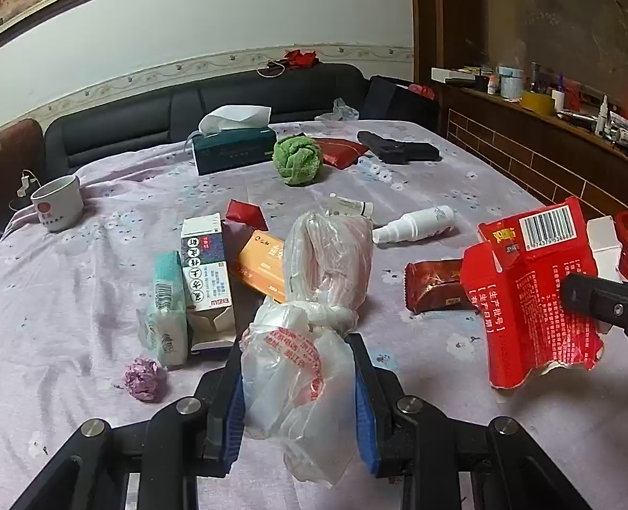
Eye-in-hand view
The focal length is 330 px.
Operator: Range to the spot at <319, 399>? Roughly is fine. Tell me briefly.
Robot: Looking through the camera, the spot at <319, 399> is about 8 centimetres away.
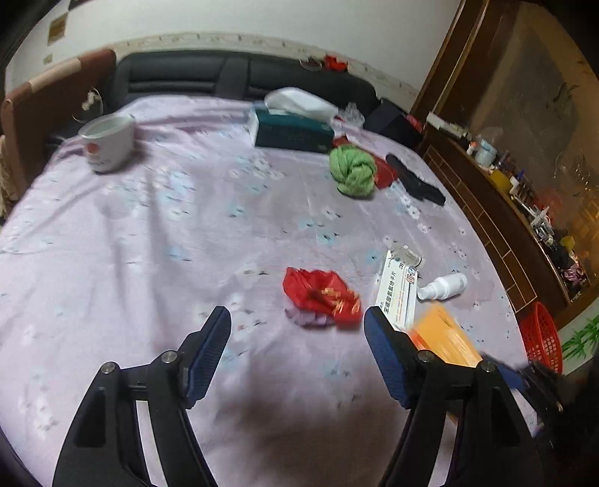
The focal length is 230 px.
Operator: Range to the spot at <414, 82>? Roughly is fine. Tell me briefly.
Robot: Looking through the camera, the spot at <414, 82> is about 123 centimetres away.
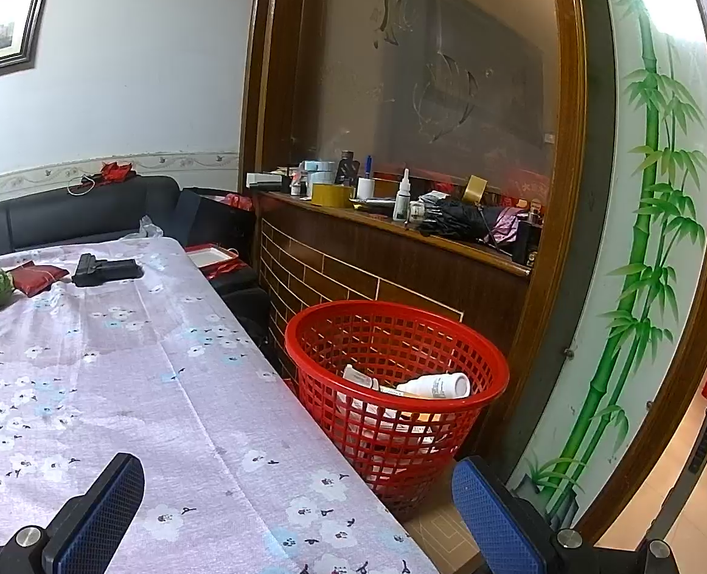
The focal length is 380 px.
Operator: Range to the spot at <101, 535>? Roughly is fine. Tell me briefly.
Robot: Looking through the camera, the spot at <101, 535> is about 6 centimetres away.
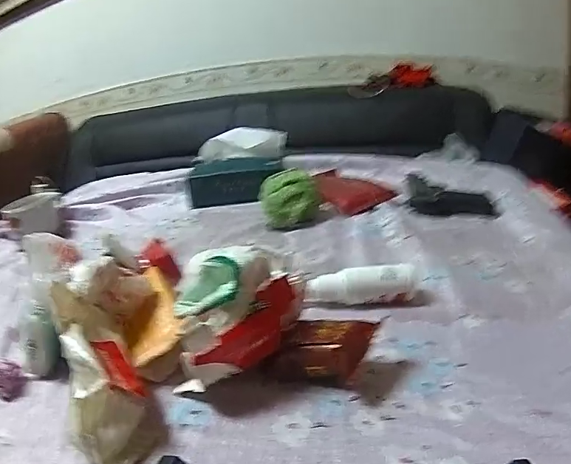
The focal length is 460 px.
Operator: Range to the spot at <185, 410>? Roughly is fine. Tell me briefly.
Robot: Looking through the camera, the spot at <185, 410> is about 26 centimetres away.
